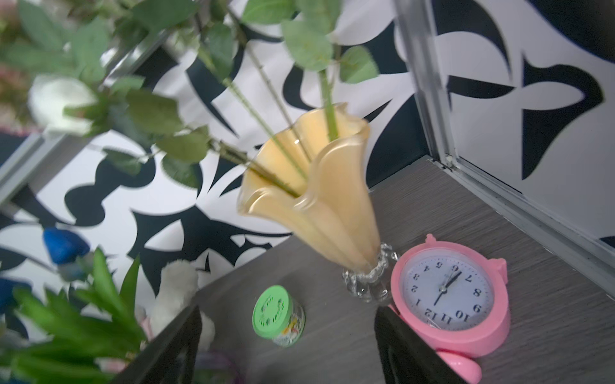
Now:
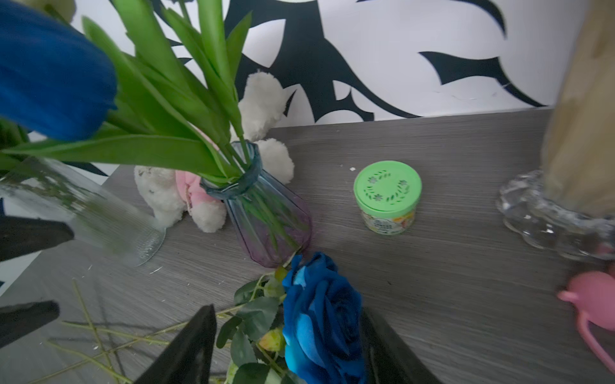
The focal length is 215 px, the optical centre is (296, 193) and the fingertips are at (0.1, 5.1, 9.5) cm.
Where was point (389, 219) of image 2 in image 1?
[280, 334]
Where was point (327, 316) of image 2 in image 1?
out of view
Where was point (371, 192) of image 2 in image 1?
[264, 320]
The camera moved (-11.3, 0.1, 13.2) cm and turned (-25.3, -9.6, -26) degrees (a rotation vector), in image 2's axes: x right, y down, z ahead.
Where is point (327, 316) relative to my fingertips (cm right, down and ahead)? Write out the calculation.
Same point in image 1: out of view, so can't triangulate
Depth ~ 14.4 cm
Right of the camera ~ 2.1 cm
Down from the camera ~ 7.7 cm
Offset = (right, down, depth) - fingertips = (2.1, 7.7, 14.4) - (0.1, 5.1, 9.5) = (2.0, 2.6, 4.9) cm
Between the fingers? no
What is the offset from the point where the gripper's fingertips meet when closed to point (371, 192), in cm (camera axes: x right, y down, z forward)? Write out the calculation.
Same point in image 1: (264, 320)
Lens distortion: small
Without the rotation = (264, 320) rotated by (25.3, 9.6, 26) degrees = (276, 199)
Disparity in x = 276 - 371 = -95 px
Pixels from centre = 276 - 296 = -20 px
Depth = (focal length * move right - pixels from centre * move ahead) / disparity = (215 * (-11.3) - (-20) * 13.2) / (-95) = (-2429.5 - (-264)) / (-95) = -2165.5 / (-95) = 22.8 cm
Right of the camera = (x - centre x) * depth / focal length = (371 - 296) * 22.8 / 215 = 8.0 cm
Down from the camera = (y - centre y) * depth / focal length = (192 - 193) * 22.8 / 215 = -0.1 cm
Offset = (right, down, depth) - fingertips = (8.0, -0.1, 22.8) - (0.1, 5.1, 9.5) = (7.9, -5.2, 13.3) cm
Between the fingers? no
